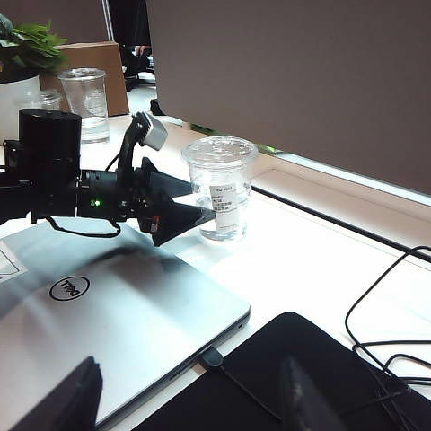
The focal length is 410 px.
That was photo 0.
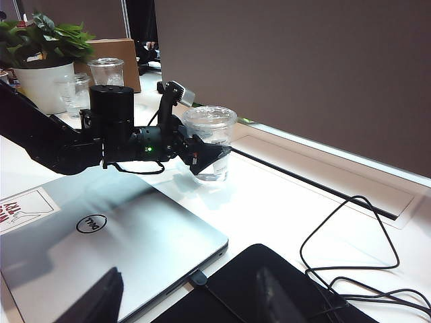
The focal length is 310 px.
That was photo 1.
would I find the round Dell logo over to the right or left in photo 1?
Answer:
left
